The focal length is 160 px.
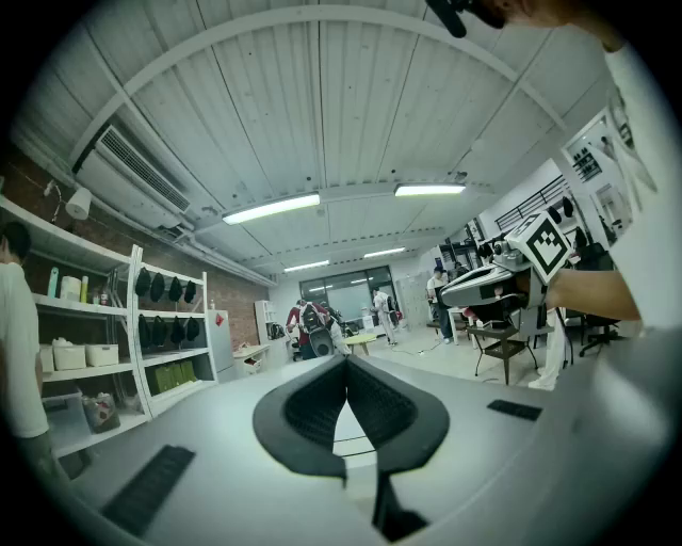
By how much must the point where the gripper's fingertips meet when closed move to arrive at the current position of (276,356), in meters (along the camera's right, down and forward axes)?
(-1.706, 2.023, 3.580)

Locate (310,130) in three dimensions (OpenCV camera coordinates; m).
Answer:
(-0.323, -1.436, 1.266)

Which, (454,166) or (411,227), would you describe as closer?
(454,166)

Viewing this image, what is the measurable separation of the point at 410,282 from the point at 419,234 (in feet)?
5.976

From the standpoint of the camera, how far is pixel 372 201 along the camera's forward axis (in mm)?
2617

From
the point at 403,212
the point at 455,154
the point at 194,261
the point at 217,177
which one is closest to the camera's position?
the point at 217,177

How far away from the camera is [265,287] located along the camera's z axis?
17.852ft

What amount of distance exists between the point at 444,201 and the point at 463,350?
291.4 cm

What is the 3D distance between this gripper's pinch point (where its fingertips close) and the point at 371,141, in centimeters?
210.7

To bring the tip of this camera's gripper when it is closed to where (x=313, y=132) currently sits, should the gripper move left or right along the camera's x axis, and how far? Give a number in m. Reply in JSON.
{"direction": "left", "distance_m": 0.303}

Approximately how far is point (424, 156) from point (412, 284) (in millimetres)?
4309

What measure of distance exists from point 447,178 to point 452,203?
36.29 inches

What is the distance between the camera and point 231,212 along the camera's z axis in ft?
5.345

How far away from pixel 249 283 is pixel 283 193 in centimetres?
328.4

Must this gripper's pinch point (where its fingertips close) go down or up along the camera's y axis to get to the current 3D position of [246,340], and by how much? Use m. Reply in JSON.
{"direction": "down", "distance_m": 1.565}

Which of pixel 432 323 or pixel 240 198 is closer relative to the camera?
pixel 240 198

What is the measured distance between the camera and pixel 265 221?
8.485ft

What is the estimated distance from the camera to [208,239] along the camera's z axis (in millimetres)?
2561

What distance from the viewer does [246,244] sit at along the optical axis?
3.169m

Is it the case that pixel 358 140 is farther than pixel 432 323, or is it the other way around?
pixel 432 323

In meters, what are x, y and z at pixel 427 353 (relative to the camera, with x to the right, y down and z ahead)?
(1.678, 1.554, 2.810)

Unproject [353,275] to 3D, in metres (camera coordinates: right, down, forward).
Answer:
(0.352, 0.012, 5.640)

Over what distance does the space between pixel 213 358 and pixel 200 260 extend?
192.9cm

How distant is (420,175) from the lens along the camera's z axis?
2106 mm

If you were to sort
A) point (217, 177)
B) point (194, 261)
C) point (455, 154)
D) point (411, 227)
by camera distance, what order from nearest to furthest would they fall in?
1. point (217, 177)
2. point (455, 154)
3. point (194, 261)
4. point (411, 227)

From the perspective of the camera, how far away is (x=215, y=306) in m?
2.682

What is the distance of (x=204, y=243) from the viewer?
2.645 meters
